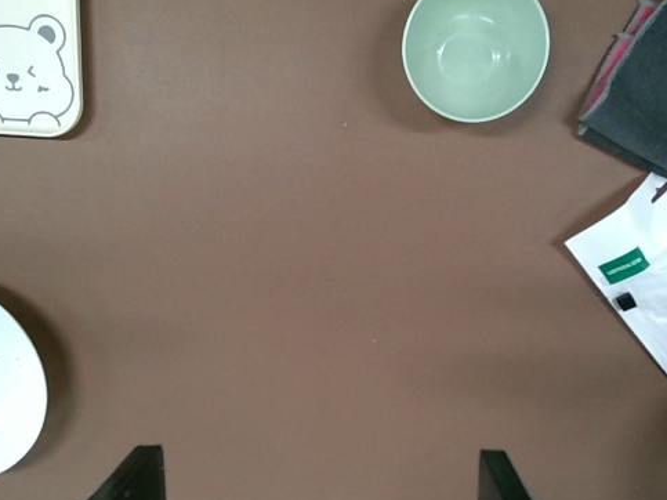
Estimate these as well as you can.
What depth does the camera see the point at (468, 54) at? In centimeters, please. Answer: 48.2 centimeters
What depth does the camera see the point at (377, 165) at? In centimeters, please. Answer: 51.6 centimeters
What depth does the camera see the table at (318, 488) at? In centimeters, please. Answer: 57.9 centimeters
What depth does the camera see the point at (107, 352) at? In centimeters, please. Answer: 57.4 centimeters
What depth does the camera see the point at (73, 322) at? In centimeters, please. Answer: 57.2 centimeters
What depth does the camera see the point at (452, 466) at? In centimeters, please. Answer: 56.1 centimeters
